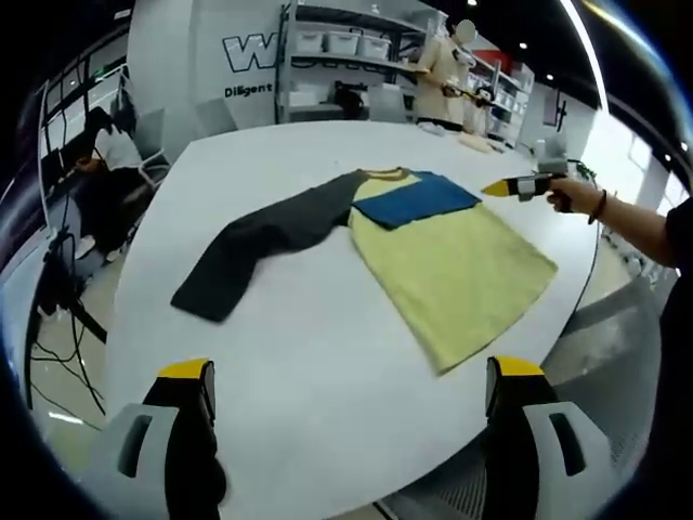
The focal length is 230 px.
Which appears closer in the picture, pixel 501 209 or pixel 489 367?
pixel 489 367

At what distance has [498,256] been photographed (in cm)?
33.6

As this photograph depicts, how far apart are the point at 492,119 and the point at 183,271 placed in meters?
4.503

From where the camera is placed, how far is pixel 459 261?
315 millimetres

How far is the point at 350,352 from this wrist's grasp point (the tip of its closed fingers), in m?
0.092

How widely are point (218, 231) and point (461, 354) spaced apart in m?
0.374

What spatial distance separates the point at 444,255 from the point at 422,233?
0.176 feet

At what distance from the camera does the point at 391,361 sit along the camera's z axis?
205 mm

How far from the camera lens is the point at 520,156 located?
4.272ft

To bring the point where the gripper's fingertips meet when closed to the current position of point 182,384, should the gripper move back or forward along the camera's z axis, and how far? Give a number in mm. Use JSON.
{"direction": "back", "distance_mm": 59}

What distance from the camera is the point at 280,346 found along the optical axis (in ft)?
0.672

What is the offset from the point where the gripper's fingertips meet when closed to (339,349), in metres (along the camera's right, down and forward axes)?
(-0.009, 0.035, 0.086)

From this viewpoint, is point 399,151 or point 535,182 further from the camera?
point 399,151

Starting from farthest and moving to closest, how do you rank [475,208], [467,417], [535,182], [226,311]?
[475,208], [535,182], [226,311], [467,417]

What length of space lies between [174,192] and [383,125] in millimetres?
1015

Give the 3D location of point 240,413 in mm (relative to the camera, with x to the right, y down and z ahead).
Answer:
(-97, 133, 151)

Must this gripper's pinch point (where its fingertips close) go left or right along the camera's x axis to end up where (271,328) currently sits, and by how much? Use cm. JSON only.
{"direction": "left", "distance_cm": 7.9}

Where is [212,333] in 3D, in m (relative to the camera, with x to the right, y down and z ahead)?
(-0.146, 0.076, 0.201)

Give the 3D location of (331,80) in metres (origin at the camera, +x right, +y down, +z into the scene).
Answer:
(-0.236, -2.117, 2.102)

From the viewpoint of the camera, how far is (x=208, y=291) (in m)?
0.233

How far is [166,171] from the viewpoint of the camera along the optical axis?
1.315 metres

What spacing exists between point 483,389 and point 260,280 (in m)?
0.280

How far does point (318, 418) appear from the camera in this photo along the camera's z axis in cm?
15.9

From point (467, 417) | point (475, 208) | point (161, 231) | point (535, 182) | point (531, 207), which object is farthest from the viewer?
point (531, 207)

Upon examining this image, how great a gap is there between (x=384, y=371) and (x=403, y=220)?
0.244 m

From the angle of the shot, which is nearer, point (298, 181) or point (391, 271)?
point (391, 271)

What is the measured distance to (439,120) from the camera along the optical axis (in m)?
1.284
